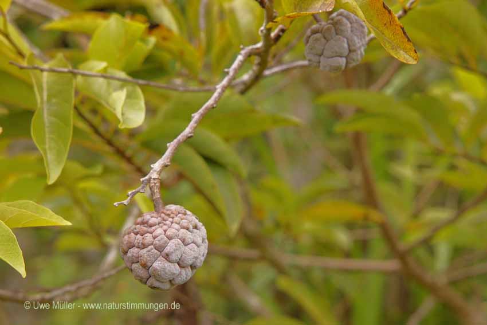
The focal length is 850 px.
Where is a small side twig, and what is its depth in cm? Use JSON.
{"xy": [156, 194], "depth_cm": 59.7}
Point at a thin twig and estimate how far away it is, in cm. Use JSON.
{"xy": [114, 78], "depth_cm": 69.9}
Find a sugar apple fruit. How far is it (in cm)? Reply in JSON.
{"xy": [165, 247], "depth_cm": 59.2}
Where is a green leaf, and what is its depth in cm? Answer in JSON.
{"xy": [54, 116], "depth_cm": 69.6}
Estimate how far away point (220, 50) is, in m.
0.918
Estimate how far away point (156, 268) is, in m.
0.592
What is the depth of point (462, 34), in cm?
86.0
